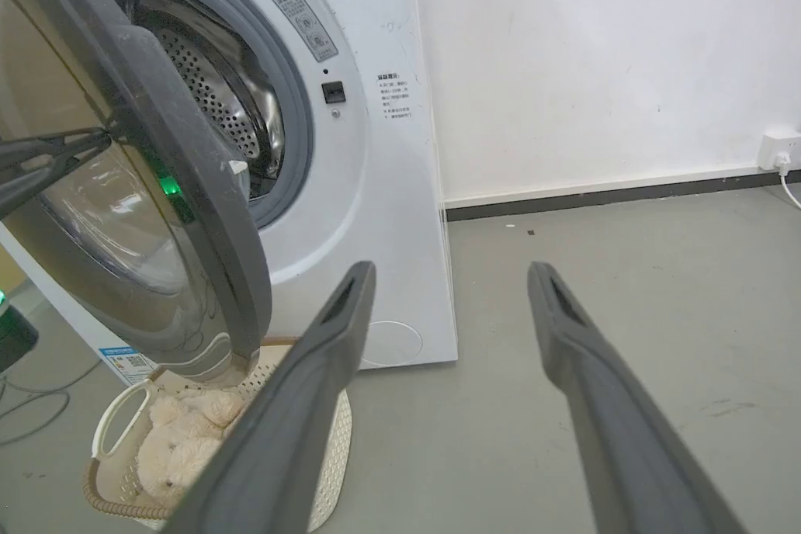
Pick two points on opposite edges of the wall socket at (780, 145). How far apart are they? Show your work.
True size ≈ 10.8 cm
Edge pixels: (771, 170), (787, 130)
Size in the image = √((787 − 771)² + (170 − 130)²) = 43 px
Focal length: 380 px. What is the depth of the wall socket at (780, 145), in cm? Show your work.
Depth = focal length × true size / size in the image = 380 × 10.8 / 43 = 95.4 cm
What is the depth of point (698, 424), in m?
0.543
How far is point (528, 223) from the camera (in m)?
1.038
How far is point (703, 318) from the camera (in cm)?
70.2
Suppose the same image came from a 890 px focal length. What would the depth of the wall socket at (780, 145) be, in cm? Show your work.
Depth = focal length × true size / size in the image = 890 × 10.8 / 43 = 223.5 cm
